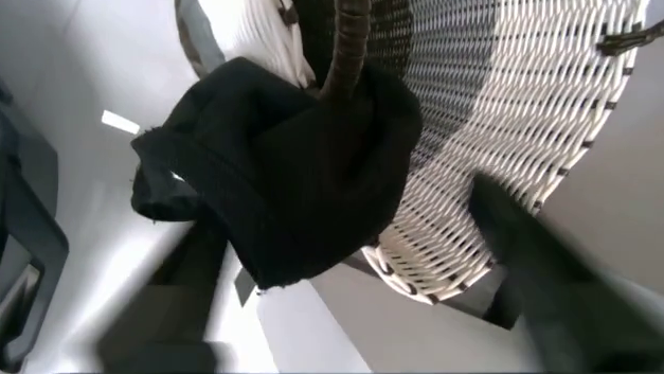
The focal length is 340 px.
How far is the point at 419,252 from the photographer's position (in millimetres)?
330

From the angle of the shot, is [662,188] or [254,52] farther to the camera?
[662,188]

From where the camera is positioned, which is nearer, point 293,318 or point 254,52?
point 254,52

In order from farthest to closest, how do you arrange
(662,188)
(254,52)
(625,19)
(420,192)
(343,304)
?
(662,188) > (343,304) > (420,192) > (625,19) > (254,52)

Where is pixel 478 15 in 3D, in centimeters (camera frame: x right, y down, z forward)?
(17.8, -20.9, 41.3)

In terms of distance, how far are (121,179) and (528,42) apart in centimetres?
61.3

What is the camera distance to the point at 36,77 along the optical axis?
476mm

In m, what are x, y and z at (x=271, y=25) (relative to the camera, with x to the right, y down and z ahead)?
(-0.029, -0.078, 0.163)

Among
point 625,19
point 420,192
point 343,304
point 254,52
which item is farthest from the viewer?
point 343,304

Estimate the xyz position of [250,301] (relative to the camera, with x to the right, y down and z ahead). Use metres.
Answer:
(-0.143, 0.200, 0.596)

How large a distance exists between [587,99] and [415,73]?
0.244 m

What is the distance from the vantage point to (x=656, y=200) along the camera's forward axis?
0.690 meters

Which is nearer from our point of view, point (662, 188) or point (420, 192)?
point (420, 192)

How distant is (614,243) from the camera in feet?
2.353

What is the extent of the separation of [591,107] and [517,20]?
0.439ft

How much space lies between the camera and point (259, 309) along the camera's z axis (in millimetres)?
567

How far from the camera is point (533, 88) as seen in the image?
35.9cm

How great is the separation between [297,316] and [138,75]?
1.445 feet

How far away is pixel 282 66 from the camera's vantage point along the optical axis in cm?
17.4

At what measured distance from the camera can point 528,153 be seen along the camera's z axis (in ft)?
1.088

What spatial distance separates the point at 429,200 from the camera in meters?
0.380

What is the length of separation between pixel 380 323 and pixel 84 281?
51.6 cm

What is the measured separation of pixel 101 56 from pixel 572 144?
24.18 inches
